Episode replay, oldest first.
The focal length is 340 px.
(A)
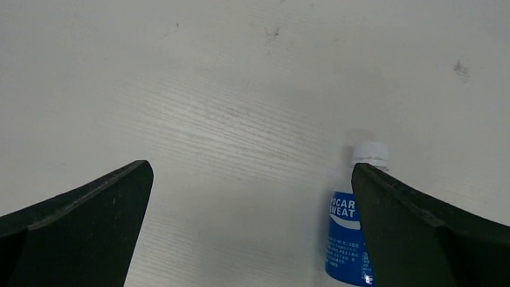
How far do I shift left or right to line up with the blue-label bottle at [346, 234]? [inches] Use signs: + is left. -2.7
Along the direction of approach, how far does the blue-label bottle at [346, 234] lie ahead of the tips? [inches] 1.0
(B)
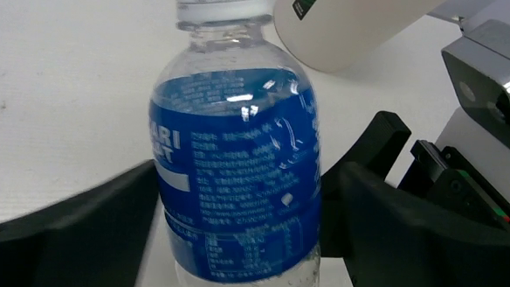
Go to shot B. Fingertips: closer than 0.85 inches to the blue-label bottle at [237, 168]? no
